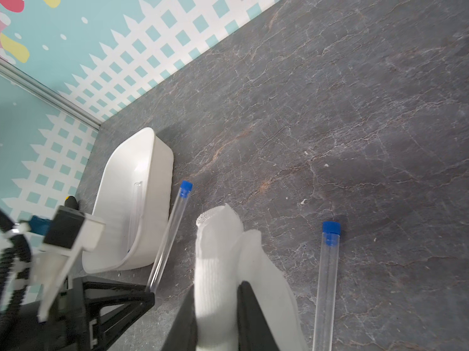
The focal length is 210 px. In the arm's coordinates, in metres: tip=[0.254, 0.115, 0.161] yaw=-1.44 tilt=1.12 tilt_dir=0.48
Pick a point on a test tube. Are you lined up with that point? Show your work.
Test tube: pixel (331, 227)
Going straight down, the gripper lands at: (311, 311)
Error right in the image ≈ 0.037 m
Error up in the image ≈ 0.067 m
Image right, in the arm's axes = (cos(yaw), sin(yaw)) = (cos(-1.44), sin(-1.44)) = (0.130, -0.991)
Image up, in the arm's axes = (-sin(yaw), cos(yaw)) = (0.991, 0.130)
Move = error right * image right + error up * image up = 0.037 * (0.130, -0.991) + 0.067 * (0.991, 0.130) = (0.071, -0.028) m
Goal = tip + move = (0.254, 0.115) + (0.071, -0.028) = (0.325, 0.087) m
Length of the move = sqrt(0.071^2 + (-0.028)^2) = 0.076 m
Lined up (within 0.02 m)? 0.076 >= 0.02, so no
